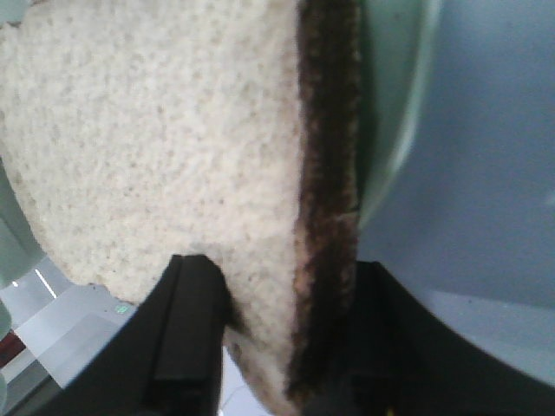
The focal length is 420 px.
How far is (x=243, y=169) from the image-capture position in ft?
0.288

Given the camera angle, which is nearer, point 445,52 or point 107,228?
point 445,52

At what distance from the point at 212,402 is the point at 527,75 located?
0.085 m

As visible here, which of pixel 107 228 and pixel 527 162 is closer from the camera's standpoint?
pixel 527 162

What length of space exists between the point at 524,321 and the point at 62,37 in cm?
14.3

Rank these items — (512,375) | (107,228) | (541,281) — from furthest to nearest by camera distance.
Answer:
(107,228), (541,281), (512,375)

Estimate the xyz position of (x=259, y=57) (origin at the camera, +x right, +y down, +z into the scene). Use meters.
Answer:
(-0.003, -0.024, 0.077)

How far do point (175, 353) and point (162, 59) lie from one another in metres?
0.060

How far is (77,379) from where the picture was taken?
0.237 feet

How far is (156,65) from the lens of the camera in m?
0.095

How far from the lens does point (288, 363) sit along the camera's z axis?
95 mm

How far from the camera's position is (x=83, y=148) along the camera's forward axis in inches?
5.01

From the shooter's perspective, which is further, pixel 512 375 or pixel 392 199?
pixel 392 199

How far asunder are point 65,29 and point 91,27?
13 millimetres

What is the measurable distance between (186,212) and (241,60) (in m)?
0.043

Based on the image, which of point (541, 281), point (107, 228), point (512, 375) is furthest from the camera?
point (107, 228)

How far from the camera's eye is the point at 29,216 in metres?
0.176

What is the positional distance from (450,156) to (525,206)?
0.019 m

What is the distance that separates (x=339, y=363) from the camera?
8.2cm

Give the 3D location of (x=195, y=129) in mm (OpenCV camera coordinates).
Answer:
(-18, -13, 93)

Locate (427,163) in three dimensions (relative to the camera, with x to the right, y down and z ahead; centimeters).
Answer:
(3.5, -0.6, 10.0)

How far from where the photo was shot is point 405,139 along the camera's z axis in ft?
0.324

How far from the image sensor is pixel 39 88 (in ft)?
0.433
